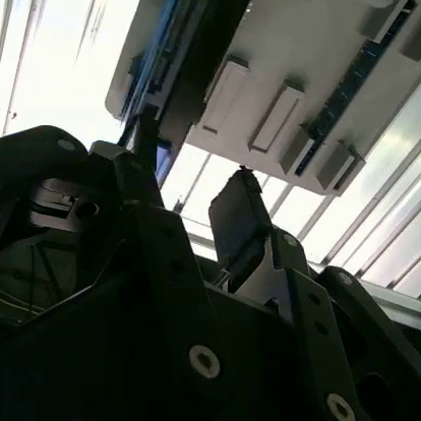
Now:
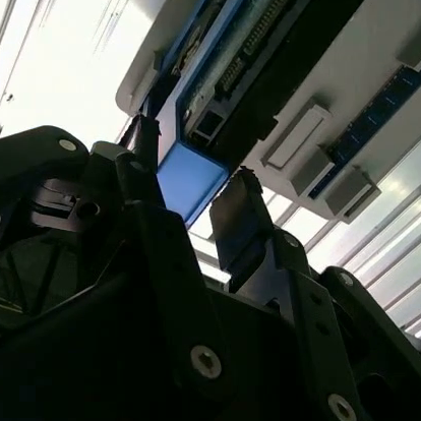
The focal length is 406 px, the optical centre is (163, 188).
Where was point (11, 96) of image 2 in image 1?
[15, 114]
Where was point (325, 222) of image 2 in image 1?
[323, 197]
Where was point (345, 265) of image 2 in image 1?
[349, 239]
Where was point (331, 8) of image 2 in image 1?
[226, 4]
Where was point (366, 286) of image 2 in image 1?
[375, 257]
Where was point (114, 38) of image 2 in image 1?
[96, 50]
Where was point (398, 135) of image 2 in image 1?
[376, 106]
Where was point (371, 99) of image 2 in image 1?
[343, 74]
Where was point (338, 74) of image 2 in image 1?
[306, 56]
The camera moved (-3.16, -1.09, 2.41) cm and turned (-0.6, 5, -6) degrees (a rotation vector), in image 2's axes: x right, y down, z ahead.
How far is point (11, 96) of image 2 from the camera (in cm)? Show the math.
Same point in image 1: (15, 114)
Lens distortion: small
Without the rotation = (15, 114) rotated by (0.6, -5, 6) degrees = (-18, 89)
Shift in x = -18 - 11 = -29 px
Pixels from centre = -18 - 163 = -181 px
Depth = (focal length * move right - pixels from centre * move ahead) / shift = (406 * (-3.16) - (-181) * 2.41) / (-29) = (-1282.96 - (-436.21)) / (-29) = -846.75 / (-29) = 29.2 cm
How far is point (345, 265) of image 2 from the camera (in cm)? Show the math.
Same point in image 1: (349, 239)
Lens distortion: small
Without the rotation = (349, 239) rotated by (0.6, -5, 6) degrees = (302, 250)
Shift in x = 302 - 345 = -43 px
Pixels from centre = 302 - 163 = 139 px
Depth = (focal length * move right - pixels from centre * move ahead) / shift = (406 * (-3.16) - 139 * 2.41) / (-43) = (-1282.96 - 334.99) / (-43) = -1617.95 / (-43) = 37.6 cm
